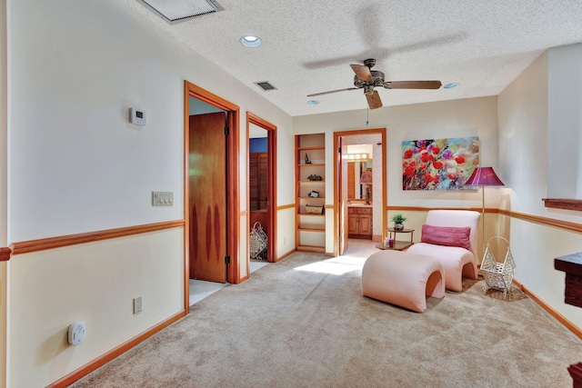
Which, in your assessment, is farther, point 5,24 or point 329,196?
point 329,196

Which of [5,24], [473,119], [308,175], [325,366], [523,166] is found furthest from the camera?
[308,175]

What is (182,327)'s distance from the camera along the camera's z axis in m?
2.36

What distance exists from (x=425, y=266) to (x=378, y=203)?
395 cm

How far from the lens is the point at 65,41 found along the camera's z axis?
1.66 meters

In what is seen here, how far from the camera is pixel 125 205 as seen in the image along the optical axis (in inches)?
80.0

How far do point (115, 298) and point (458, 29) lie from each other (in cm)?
341

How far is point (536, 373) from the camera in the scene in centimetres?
175

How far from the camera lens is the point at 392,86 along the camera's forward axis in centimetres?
279

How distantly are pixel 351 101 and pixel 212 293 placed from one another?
10.9 feet

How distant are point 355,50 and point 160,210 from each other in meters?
2.31

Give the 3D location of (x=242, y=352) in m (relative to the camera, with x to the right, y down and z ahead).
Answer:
(-0.35, 1.15, 2.00)

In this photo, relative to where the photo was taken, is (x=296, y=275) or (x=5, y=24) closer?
(x=5, y=24)

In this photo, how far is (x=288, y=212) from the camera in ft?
16.3

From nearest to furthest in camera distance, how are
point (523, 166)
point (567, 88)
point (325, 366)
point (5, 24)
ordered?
point (5, 24), point (325, 366), point (567, 88), point (523, 166)

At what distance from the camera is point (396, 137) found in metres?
4.51

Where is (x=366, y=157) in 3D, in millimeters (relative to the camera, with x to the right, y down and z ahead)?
(1888, -904, 6848)

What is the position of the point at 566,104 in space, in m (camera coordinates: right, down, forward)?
(2.56, -0.83, 2.55)

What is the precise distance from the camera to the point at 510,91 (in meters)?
3.50

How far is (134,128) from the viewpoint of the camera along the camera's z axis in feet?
6.88

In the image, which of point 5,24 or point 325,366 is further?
point 325,366

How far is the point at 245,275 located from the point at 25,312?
7.54 ft

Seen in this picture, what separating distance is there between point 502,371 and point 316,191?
3.78 m
